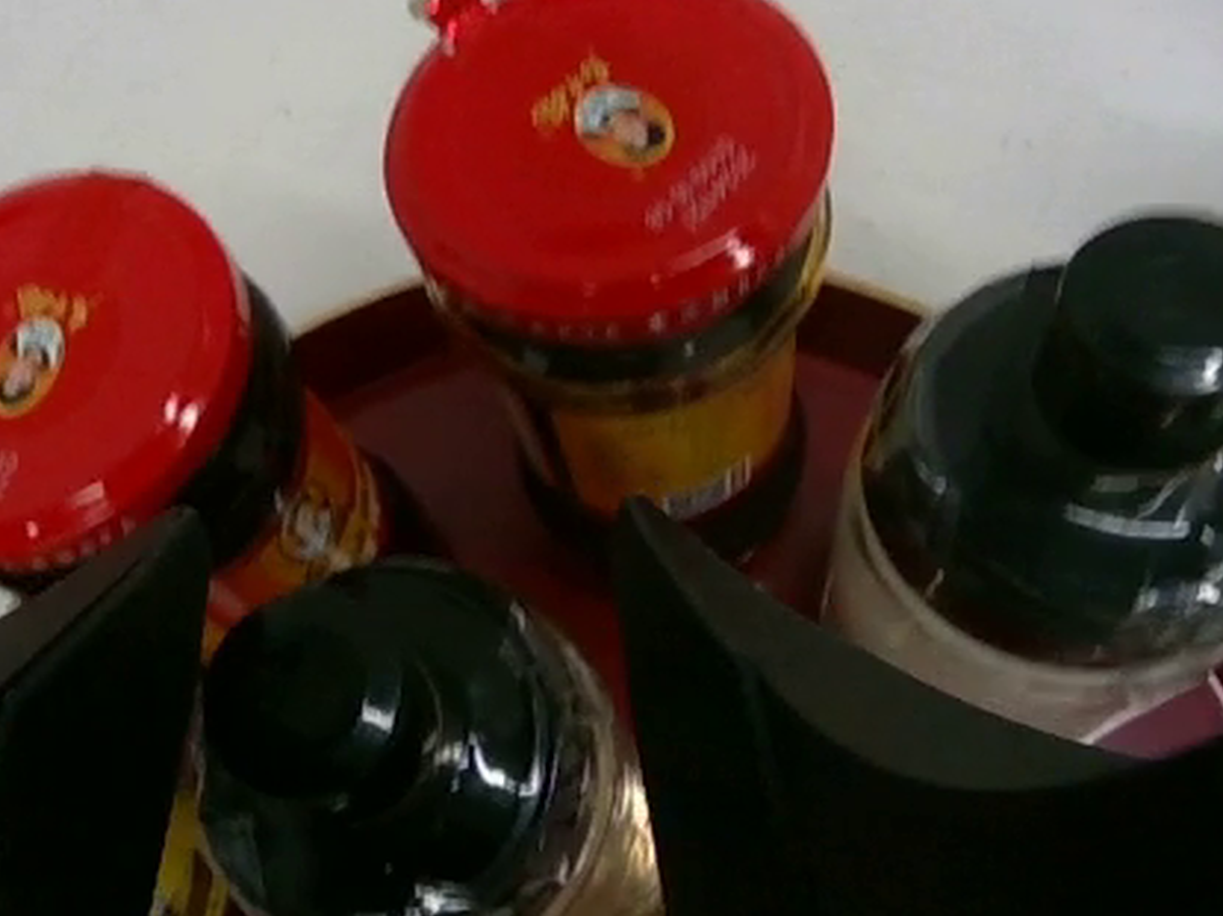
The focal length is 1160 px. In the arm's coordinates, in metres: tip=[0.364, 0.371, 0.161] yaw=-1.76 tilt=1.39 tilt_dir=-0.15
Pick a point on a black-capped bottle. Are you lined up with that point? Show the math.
Black-capped bottle: pixel (419, 767)
Going straight down, the gripper lands at: (443, 577)
Error right in the picture ≈ 0.000 m
Error up in the picture ≈ -0.028 m
Picture right, in the arm's axes = (cos(yaw), sin(yaw)) = (cos(-1.76), sin(-1.76)) = (-0.188, -0.982)
Picture up, in the arm's axes = (-sin(yaw), cos(yaw)) = (0.982, -0.188)
Move = error right × picture right + error up × picture up = 0.000 × (-0.188, -0.982) + (-0.028) × (0.982, -0.188) = (-0.027, 0.005) m
New position = tip + move = (0.364, 0.371) + (-0.027, 0.005) = (0.337, 0.376) m
Length of the move = √((-0.027)² + 0.005²) = 0.027 m
Lined up (within 0.02 m)? 0.027 ≥ 0.02, so no
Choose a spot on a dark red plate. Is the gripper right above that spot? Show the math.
Dark red plate: pixel (414, 396)
Going straight down, the gripper lands at: (443, 577)
Error right in the picture ≈ -0.032 m
Error up in the picture ≈ 0.090 m
Picture right, in the arm's axes = (cos(yaw), sin(yaw)) = (cos(-1.76), sin(-1.76)) = (-0.188, -0.982)
Picture up, in the arm's axes = (-sin(yaw), cos(yaw)) = (0.982, -0.188)
Move = error right × picture right + error up × picture up = -0.032 × (-0.188, -0.982) + 0.090 × (0.982, -0.188) = (0.094, 0.015) m
New position = tip + move = (0.364, 0.371) + (0.094, 0.015) = (0.458, 0.386) m
Length of the move = √(0.094² + 0.015²) = 0.095 m
Lined up (within 0.02 m)? 0.095 ≥ 0.02, so no
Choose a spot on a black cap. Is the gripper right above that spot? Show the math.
Black cap: pixel (1180, 322)
Going straight down, the gripper lands at: (443, 577)
Error right in the picture ≈ 0.092 m
Error up in the picture ≈ 0.010 m
Picture right, in the arm's axes = (cos(yaw), sin(yaw)) = (cos(-1.76), sin(-1.76)) = (-0.188, -0.982)
Picture up, in the arm's axes = (-sin(yaw), cos(yaw)) = (0.982, -0.188)
Move = error right × picture right + error up × picture up = 0.092 × (-0.188, -0.982) + 0.010 × (0.982, -0.188) = (-0.007, -0.092) m
New position = tip + move = (0.364, 0.371) + (-0.007, -0.092) = (0.357, 0.279) m
Length of the move = √((-0.007)² + (-0.092)²) = 0.092 m
Lined up (within 0.02 m)? 0.092 ≥ 0.02, so no
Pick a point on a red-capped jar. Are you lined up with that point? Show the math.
Red-capped jar: pixel (608, 148)
Going straight down, the gripper lands at: (443, 577)
Error right in the picture ≈ 0.031 m
Error up in the picture ≈ 0.053 m
Picture right, in the arm's axes = (cos(yaw), sin(yaw)) = (cos(-1.76), sin(-1.76)) = (-0.188, -0.982)
Picture up, in the arm's axes = (-sin(yaw), cos(yaw)) = (0.982, -0.188)
Move = error right × picture right + error up × picture up = 0.031 × (-0.188, -0.982) + 0.053 × (0.982, -0.188) = (0.046, -0.040) m
New position = tip + move = (0.364, 0.371) + (0.046, -0.040) = (0.410, 0.331) m
Length of the move = √(0.046² + (-0.040)²) = 0.061 m
Lined up (within 0.02 m)? 0.061 ≥ 0.02, so no
